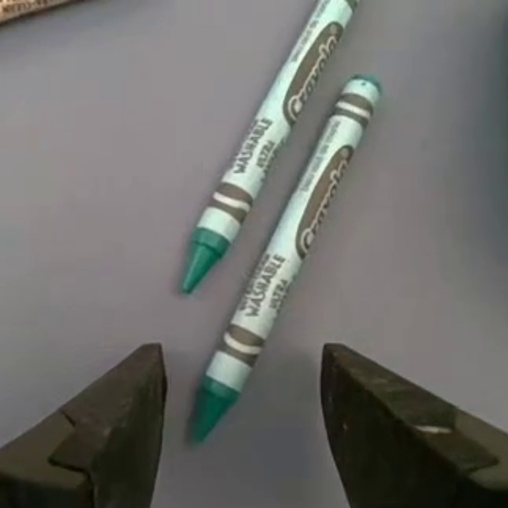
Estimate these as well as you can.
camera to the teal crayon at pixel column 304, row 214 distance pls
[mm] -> 111 mm
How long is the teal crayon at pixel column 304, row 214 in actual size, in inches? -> 3.6 in
